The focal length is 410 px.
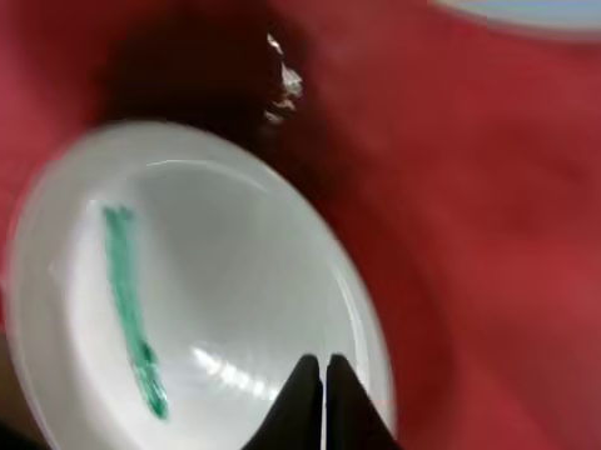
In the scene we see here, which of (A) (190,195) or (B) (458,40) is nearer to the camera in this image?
(B) (458,40)

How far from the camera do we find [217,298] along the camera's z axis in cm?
17.8

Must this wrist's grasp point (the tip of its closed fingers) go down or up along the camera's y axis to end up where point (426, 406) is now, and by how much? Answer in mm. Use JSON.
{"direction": "down", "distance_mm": 34}

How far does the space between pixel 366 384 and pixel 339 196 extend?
0.073 metres

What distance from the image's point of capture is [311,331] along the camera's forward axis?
161 mm

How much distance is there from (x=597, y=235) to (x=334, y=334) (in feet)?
0.308

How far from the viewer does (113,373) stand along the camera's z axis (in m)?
0.218

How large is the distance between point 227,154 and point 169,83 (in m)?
0.041

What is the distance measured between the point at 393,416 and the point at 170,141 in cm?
13.8

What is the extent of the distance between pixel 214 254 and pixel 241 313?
0.090 feet

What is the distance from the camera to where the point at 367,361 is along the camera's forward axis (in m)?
0.153

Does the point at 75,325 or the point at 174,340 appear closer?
the point at 174,340

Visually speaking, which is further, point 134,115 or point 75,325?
point 75,325

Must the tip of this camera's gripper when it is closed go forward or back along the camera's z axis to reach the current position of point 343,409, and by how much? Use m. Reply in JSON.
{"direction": "back", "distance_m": 0.029}

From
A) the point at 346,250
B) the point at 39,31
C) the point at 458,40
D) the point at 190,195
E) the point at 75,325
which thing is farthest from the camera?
the point at 75,325

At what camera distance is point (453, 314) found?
0.136m

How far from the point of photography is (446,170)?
4.96 inches

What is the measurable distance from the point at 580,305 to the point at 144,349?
18.9 cm

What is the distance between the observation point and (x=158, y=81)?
0.167 metres

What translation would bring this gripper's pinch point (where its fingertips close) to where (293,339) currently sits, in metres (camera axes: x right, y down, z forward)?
(-0.008, 0.012, 0.071)

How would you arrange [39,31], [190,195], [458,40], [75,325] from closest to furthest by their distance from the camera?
[458,40]
[190,195]
[39,31]
[75,325]

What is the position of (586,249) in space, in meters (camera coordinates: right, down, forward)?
(0.084, 0.007, 0.114)

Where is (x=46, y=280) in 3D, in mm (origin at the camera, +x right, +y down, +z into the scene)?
(-129, 28, 213)

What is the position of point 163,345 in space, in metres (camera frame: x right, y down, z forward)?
(-0.066, 0.058, 0.200)

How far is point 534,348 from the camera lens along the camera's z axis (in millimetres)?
127

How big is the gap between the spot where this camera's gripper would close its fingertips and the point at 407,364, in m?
0.066

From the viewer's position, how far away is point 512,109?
113 millimetres
